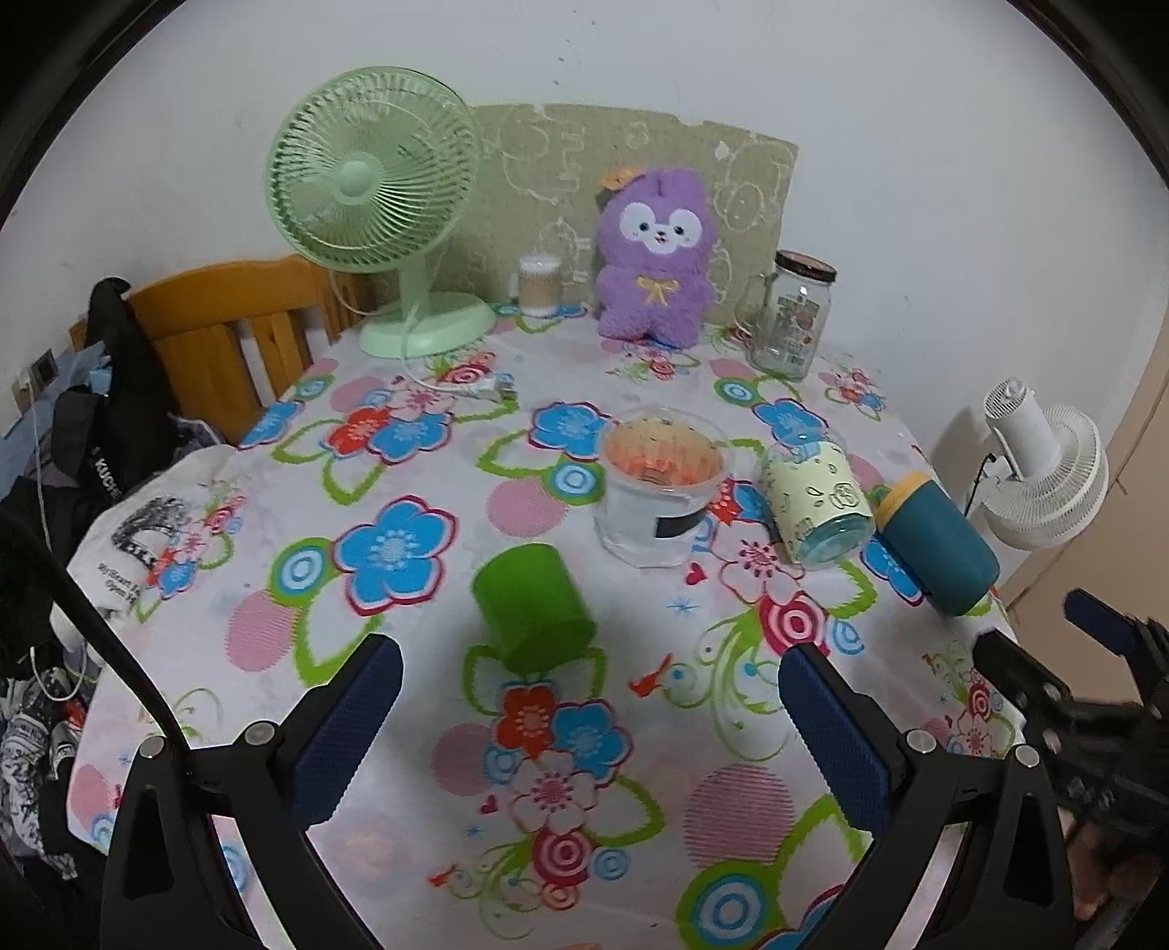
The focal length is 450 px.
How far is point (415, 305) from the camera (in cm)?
46.1
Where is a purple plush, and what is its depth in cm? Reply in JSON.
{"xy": [655, 256], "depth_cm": 43.5}
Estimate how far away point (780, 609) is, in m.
0.260
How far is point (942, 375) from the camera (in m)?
0.574
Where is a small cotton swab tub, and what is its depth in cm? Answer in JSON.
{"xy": [541, 286], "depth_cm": 51.5}
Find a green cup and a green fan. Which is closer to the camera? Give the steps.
Green cup: at (534, 611), depth ≈ 19.9 cm
Green fan: at (373, 191), depth ≈ 28.5 cm
Depths: 19.9 < 28.5
Closer to the camera: green cup
